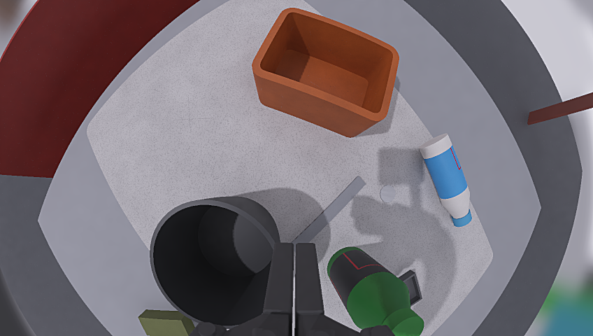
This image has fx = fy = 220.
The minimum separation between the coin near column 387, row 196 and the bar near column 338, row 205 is 2 cm.
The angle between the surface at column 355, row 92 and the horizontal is 0°.
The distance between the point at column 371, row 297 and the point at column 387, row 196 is 14 cm.
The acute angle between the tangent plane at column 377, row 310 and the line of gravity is 27°.
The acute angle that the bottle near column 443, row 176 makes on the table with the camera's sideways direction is 62°.
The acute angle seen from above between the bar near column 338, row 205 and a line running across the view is 44°.
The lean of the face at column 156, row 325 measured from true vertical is 90°.
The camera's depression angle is 84°.
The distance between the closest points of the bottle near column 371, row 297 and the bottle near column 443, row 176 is 12 cm.
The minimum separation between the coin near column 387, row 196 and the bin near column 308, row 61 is 7 cm.
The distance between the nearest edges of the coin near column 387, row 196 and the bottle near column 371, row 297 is 7 cm.
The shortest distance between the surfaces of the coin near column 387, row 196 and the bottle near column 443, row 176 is 6 cm.
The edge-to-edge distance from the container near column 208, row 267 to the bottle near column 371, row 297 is 6 cm.
